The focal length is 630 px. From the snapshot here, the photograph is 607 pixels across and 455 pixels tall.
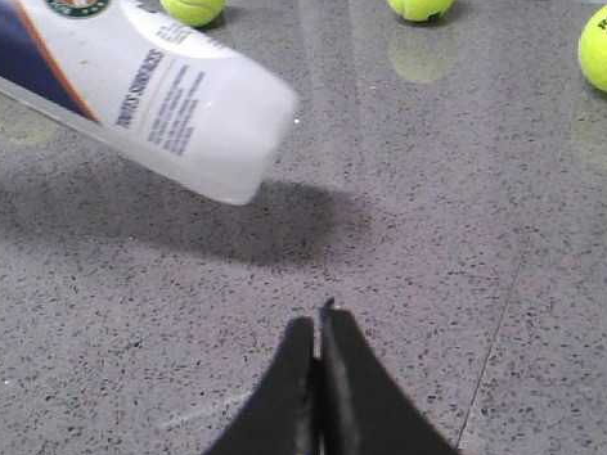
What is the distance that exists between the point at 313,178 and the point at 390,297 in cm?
12.0

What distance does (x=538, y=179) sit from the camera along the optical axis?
0.389 meters

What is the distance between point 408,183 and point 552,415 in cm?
17.4

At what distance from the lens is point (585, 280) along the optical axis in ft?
1.058

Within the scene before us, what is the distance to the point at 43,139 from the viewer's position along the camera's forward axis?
0.511m

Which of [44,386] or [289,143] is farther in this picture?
[289,143]

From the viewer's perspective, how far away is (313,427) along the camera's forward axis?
85 millimetres

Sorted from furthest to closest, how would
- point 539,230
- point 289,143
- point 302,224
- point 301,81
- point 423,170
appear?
point 301,81 → point 289,143 → point 423,170 → point 302,224 → point 539,230

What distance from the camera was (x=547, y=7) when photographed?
1.886 feet

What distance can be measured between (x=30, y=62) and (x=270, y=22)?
1.270ft

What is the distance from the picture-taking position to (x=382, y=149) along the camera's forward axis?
0.435m

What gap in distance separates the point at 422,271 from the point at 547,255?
6.6cm

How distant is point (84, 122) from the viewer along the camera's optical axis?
0.972 feet

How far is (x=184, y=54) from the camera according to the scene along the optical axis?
0.951 feet

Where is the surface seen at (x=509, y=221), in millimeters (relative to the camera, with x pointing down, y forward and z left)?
(-3, 363, -118)

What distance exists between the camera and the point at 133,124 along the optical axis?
0.953 ft

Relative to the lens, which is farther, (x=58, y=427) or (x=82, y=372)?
(x=82, y=372)

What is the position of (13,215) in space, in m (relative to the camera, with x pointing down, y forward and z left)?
(-0.009, 0.434, 0.196)

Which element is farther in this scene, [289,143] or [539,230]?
[289,143]

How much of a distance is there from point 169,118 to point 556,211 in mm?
224

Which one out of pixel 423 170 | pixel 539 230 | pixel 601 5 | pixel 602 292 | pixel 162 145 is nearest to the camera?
pixel 162 145

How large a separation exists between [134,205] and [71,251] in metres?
0.051

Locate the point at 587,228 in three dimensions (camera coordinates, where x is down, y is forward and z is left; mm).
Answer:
(0, 351, -157)
